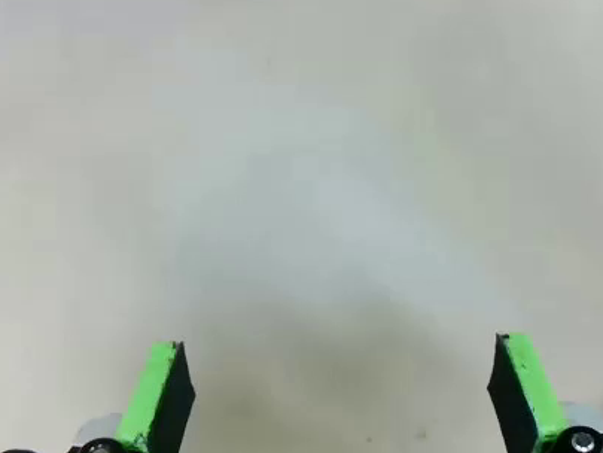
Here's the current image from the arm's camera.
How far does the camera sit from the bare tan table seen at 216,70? 10.1 inches
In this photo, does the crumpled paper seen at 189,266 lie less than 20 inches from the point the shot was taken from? not found
